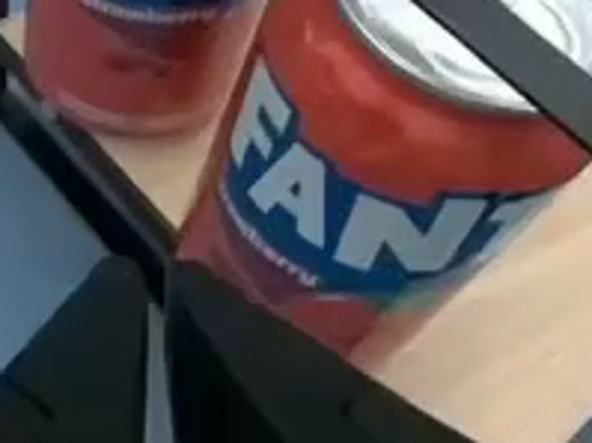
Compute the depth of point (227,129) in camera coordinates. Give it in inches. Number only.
8.7
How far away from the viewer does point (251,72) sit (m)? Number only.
0.205
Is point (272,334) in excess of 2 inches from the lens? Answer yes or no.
Yes.
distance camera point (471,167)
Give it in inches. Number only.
7.2
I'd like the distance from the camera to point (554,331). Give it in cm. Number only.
29.1
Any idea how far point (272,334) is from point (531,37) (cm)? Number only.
9.4
